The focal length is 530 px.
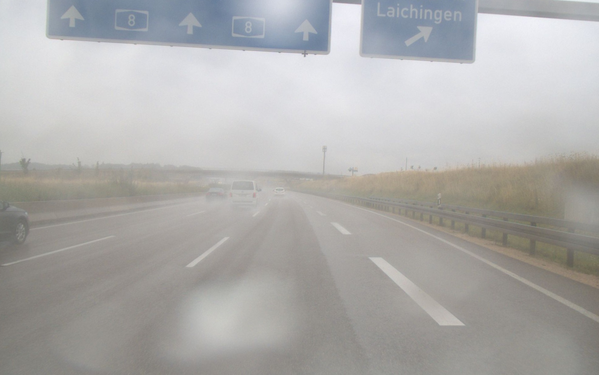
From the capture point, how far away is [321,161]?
17.9 m

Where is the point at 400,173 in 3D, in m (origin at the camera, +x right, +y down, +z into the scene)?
(3.44, -0.45, 17.98)

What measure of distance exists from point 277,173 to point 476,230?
7.67m

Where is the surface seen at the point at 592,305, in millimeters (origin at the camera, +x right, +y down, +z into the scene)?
(3831, 1473, 6860)

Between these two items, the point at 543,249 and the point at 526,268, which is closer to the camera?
the point at 526,268

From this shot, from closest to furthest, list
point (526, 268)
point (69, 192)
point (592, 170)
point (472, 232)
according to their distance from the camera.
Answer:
point (526, 268) → point (472, 232) → point (592, 170) → point (69, 192)

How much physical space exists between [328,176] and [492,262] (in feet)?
25.8

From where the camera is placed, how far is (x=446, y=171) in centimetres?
1775

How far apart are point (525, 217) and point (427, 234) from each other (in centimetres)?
835

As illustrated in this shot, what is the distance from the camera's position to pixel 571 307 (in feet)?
22.0

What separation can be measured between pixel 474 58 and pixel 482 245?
6.46 meters

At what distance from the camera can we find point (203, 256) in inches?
461

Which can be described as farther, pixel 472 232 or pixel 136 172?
pixel 472 232

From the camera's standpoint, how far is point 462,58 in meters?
17.4

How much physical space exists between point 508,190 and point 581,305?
23.0 meters

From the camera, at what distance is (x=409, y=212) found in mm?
33695

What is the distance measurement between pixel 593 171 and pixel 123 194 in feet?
87.4

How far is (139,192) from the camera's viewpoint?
36.7 meters

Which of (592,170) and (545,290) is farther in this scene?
(592,170)

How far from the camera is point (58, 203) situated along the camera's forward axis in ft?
78.0

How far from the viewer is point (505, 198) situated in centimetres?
2755

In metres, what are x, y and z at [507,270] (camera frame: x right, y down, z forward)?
(3.90, 1.47, 9.86)

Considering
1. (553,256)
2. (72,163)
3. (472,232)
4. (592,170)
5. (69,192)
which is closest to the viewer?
(553,256)
